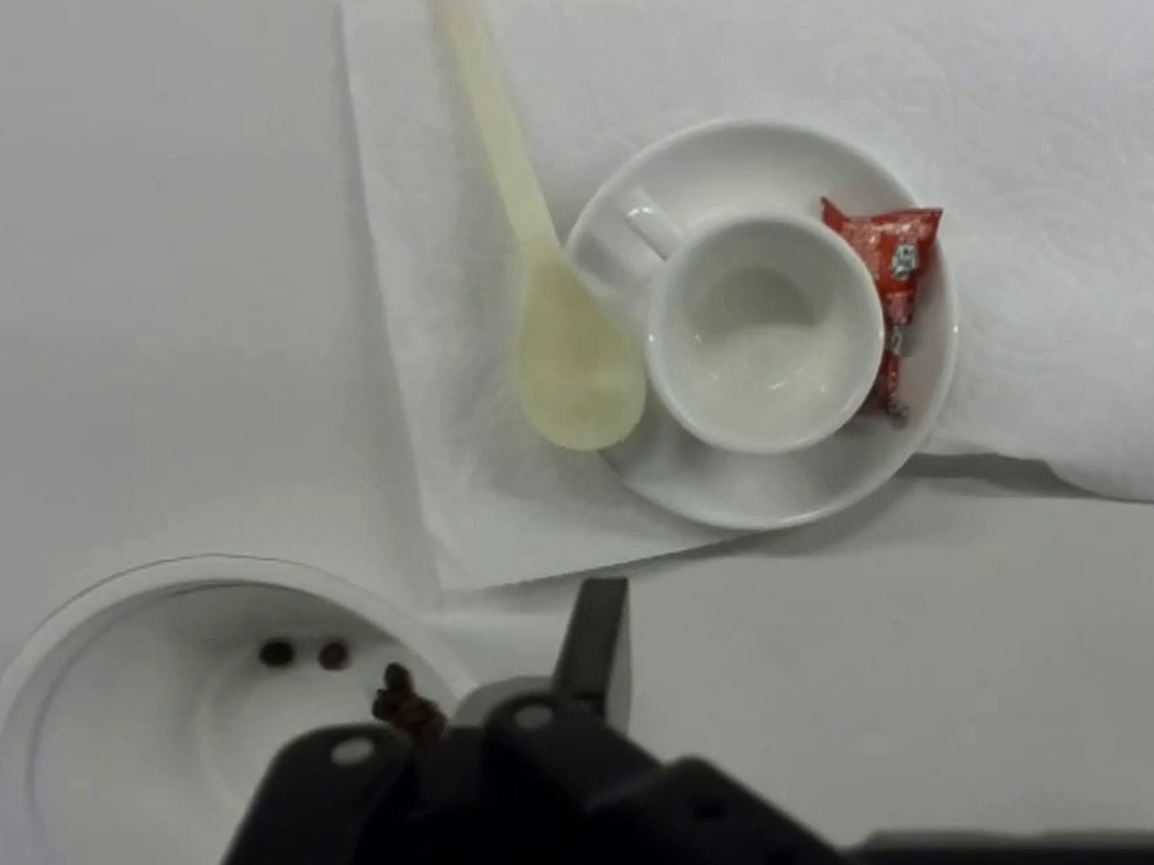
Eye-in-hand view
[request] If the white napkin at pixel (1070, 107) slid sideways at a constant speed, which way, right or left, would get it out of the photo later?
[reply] Left
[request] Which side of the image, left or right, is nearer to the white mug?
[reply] Right
